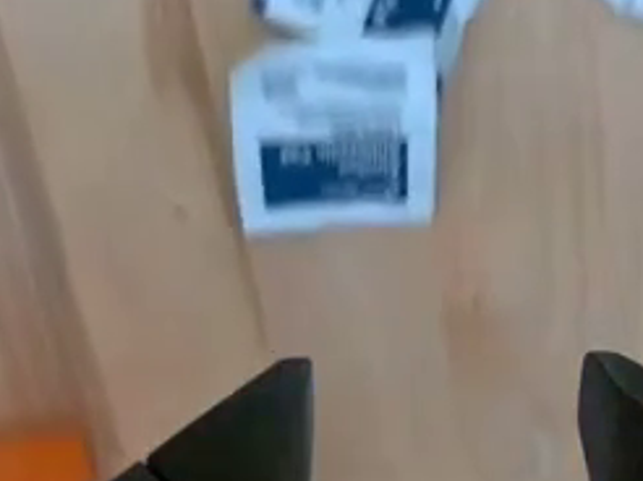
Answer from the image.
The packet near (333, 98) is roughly 5.0 centimetres across.
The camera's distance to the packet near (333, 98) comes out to 20.8 centimetres.
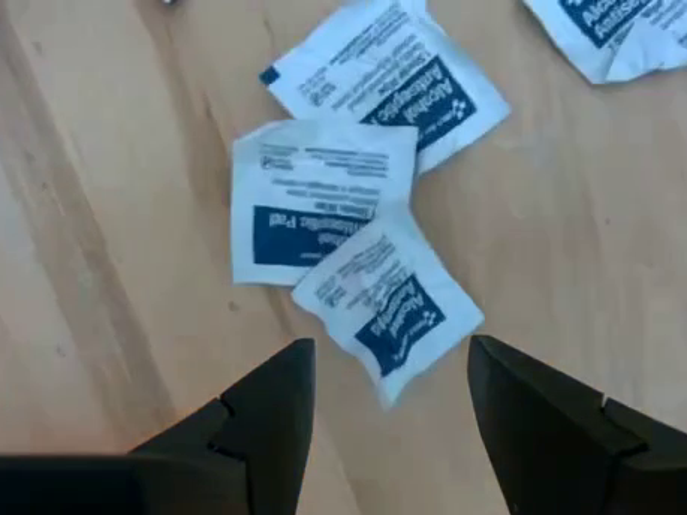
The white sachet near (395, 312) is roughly 3.8 centimetres across.
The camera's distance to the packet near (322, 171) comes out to 13.6 centimetres.
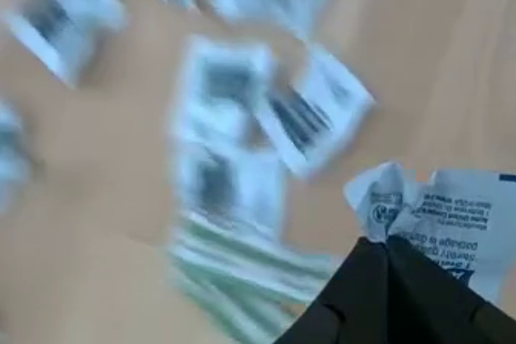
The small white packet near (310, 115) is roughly 5.2 centimetres across.
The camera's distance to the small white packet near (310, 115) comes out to 24.5 centimetres.
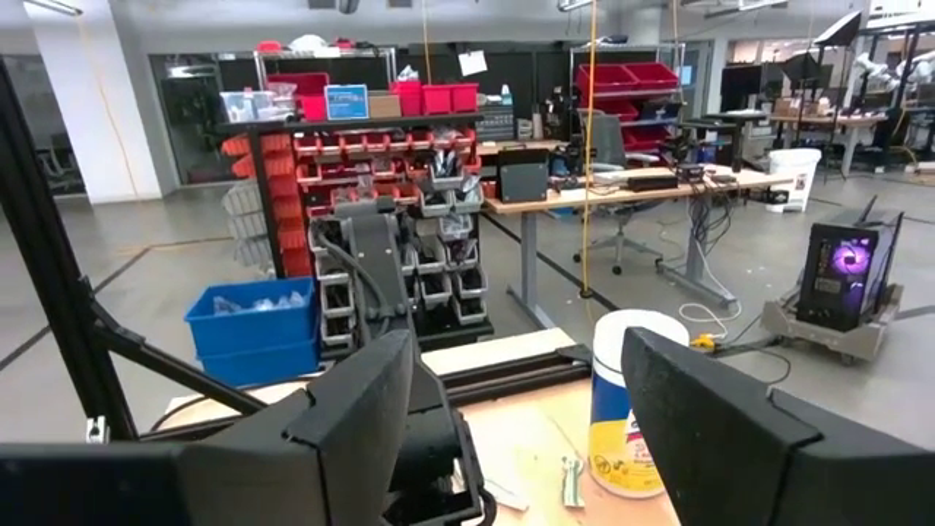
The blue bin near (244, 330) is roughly 53.1 centimetres across.
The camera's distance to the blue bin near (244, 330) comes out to 216.8 centimetres.
